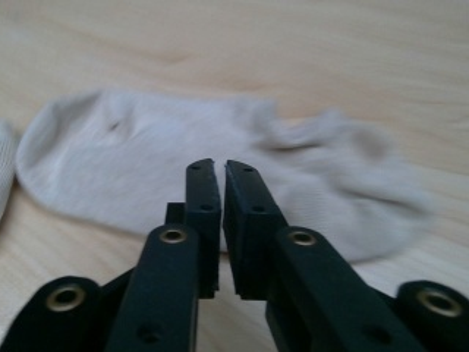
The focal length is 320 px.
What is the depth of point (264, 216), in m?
0.074
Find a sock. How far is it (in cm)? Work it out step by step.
Location: (112, 143)
Endpoints: (21, 143), (425, 195)
Apparent size = sqrt((425 - 21)**2 + (195 - 143)**2) = 407 px
Physical size ~ 18.2 cm
Depth = focal length * physical size / apparent size = 320 * 18.2 / 407 = 14.3 cm
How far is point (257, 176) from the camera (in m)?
0.095
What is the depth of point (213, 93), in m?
0.173
